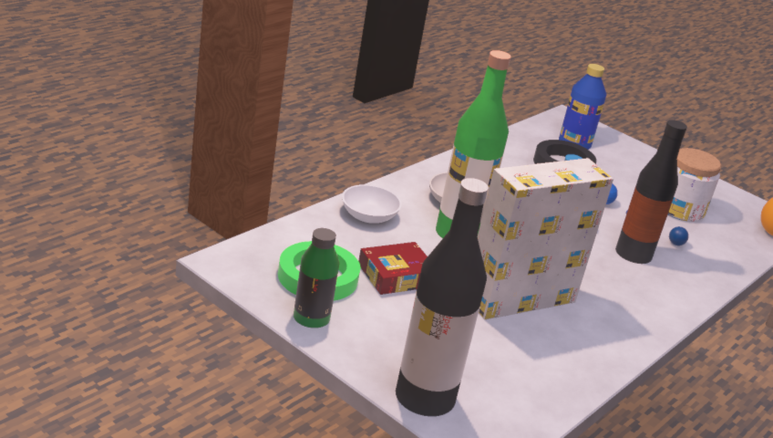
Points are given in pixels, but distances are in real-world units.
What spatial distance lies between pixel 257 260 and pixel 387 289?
7.52 inches

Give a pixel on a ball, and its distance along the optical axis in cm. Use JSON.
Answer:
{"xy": [678, 235], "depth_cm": 169.7}

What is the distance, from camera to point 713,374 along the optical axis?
270.9 centimetres

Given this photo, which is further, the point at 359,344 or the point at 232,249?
the point at 232,249

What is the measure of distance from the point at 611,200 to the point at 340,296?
58.1cm

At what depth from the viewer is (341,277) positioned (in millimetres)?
1439

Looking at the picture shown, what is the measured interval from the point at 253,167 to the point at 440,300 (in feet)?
5.325

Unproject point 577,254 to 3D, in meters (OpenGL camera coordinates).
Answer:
(0.268, -0.049, -1.466)

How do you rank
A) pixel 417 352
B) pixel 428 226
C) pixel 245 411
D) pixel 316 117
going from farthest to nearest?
1. pixel 316 117
2. pixel 245 411
3. pixel 428 226
4. pixel 417 352

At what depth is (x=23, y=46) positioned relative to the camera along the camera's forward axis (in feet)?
12.252

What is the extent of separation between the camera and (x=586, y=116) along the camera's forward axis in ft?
6.341

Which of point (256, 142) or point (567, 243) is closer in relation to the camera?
point (567, 243)

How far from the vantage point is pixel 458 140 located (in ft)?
5.062

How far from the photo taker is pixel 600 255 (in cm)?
165.1

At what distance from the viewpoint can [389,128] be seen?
3.648 meters

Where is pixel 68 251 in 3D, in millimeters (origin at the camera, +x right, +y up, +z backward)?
(-826, -84, -2717)

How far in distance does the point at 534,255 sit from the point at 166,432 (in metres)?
1.110

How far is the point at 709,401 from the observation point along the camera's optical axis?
8.556 ft
